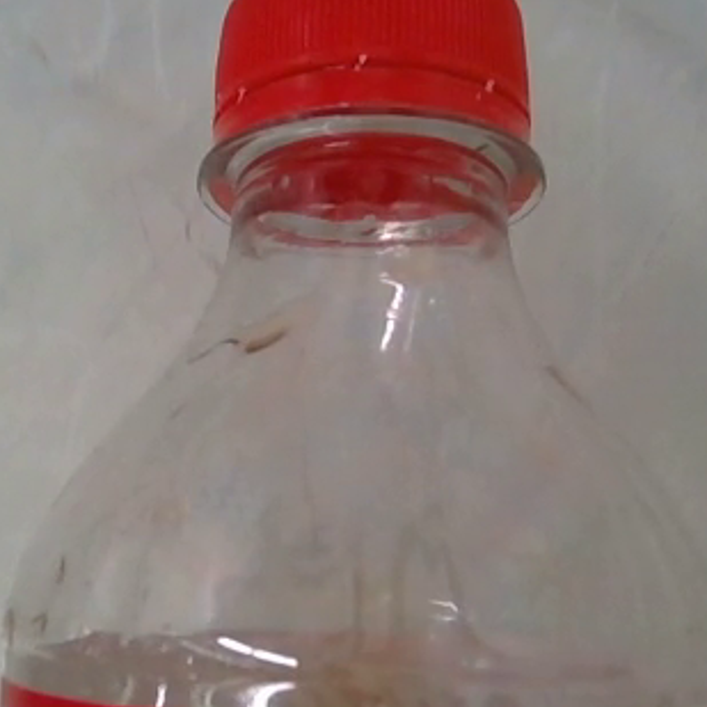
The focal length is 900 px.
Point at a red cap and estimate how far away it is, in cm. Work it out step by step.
Position in the image: (367, 24)
Edges: (220, 40), (522, 38)
Apparent span = √((522 - 220)² + (40 - 38)²) = 302 px
Physical span ≈ 2.8 cm
Distance from the camera = focal length × physical span / apparent span = 900 × 2.8 / 302 = 8.3 cm
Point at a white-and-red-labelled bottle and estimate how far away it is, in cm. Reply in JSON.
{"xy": [367, 694], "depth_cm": 5.5}
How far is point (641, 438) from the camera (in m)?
0.18
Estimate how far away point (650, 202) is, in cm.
19.7
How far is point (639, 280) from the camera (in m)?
0.19
